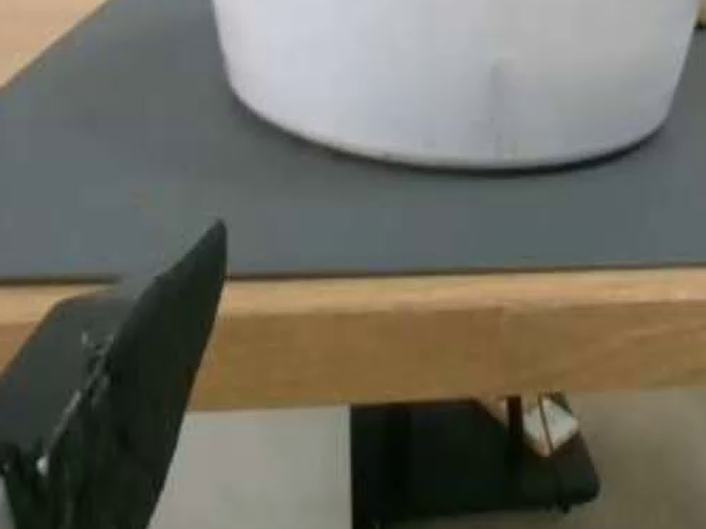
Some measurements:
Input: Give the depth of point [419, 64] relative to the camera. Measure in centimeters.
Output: 21.3 cm
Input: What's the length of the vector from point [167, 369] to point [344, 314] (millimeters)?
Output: 79 mm
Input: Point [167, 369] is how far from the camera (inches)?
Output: 4.3 in
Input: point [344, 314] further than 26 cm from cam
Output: No
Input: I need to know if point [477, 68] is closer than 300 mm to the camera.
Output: Yes
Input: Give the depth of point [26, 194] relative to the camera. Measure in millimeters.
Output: 225 mm
